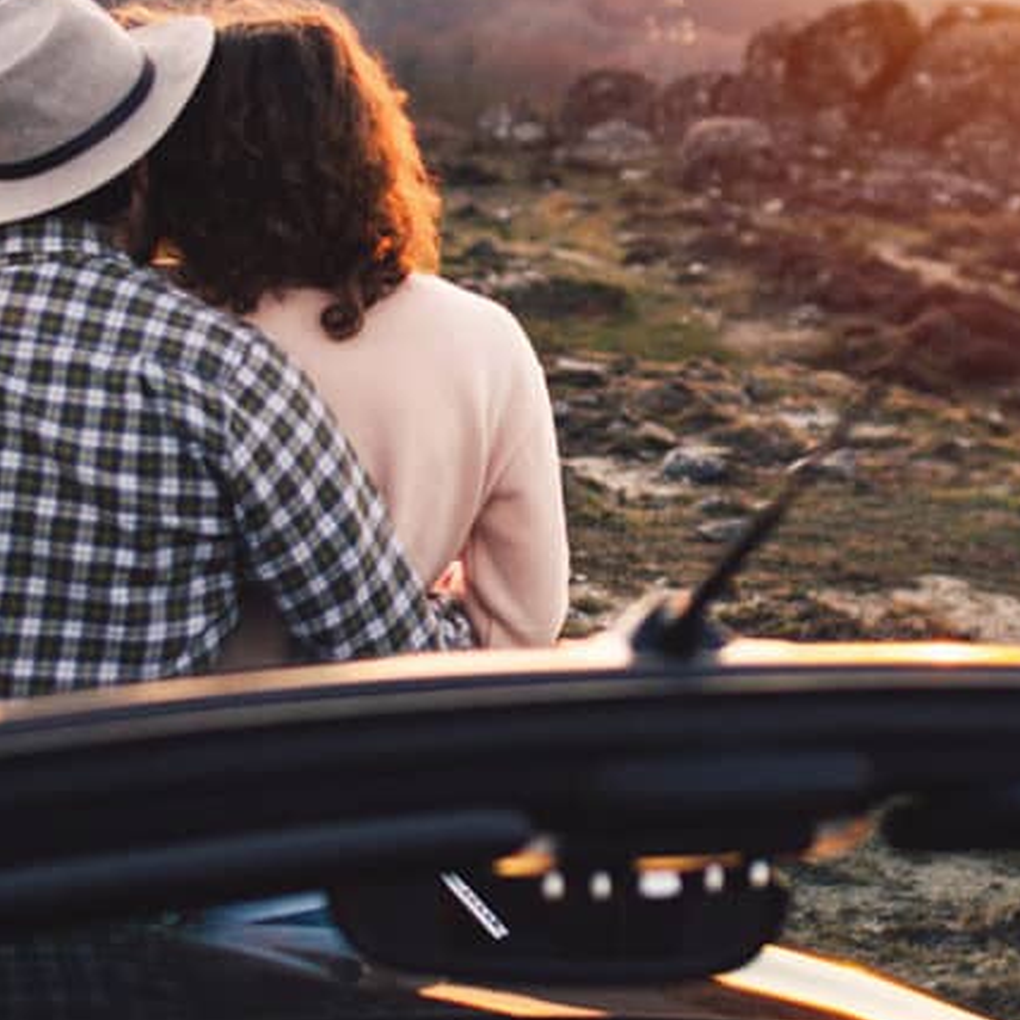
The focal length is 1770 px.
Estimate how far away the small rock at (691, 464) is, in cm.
926.6
